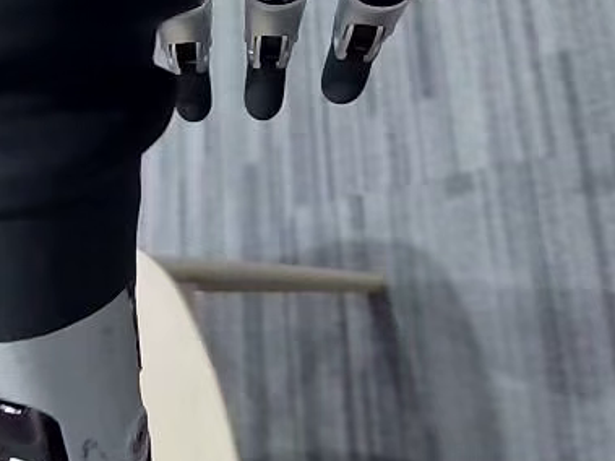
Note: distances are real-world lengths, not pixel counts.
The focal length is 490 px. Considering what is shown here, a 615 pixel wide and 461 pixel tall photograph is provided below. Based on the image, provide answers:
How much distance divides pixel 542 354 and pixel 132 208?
1.884 ft

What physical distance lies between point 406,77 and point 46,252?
0.668 meters

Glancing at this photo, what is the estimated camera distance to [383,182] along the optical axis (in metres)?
0.669

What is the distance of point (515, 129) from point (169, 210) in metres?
0.536

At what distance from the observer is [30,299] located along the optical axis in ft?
0.204

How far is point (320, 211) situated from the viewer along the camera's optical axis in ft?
2.323

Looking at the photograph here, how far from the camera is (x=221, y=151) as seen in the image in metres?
0.810

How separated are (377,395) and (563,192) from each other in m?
0.308

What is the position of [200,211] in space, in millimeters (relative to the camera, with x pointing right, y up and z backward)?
(-181, 32, -813)

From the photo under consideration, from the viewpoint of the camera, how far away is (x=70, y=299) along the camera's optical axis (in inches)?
2.64

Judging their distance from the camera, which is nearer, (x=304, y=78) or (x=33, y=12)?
(x=33, y=12)

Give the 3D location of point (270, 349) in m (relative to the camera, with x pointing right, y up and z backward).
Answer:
(-0.055, -0.172, -0.712)

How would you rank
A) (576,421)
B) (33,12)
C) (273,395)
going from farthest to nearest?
(273,395) > (576,421) > (33,12)

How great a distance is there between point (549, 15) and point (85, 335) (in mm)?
656

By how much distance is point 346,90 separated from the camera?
7.05 inches

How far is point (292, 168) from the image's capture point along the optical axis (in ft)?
2.428

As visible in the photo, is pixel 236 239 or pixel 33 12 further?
pixel 236 239

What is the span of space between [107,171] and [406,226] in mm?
608

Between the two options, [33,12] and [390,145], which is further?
[390,145]

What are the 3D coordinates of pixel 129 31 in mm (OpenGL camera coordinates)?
(-20, 22, -52)

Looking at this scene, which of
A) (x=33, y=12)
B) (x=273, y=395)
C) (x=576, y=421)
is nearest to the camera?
(x=33, y=12)

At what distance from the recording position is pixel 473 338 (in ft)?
1.951

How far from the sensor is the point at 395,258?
0.648 meters
